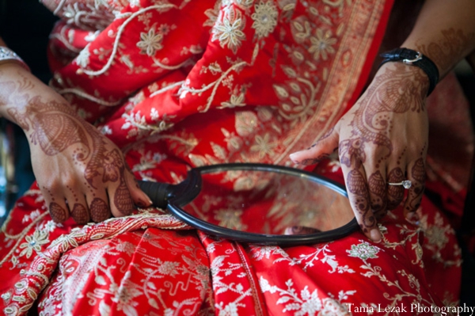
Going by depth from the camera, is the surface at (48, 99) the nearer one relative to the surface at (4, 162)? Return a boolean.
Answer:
true
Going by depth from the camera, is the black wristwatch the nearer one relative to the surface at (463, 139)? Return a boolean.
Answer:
true
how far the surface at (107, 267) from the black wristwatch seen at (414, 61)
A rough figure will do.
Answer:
0.35 metres
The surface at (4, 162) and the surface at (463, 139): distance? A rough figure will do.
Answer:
0.53 metres
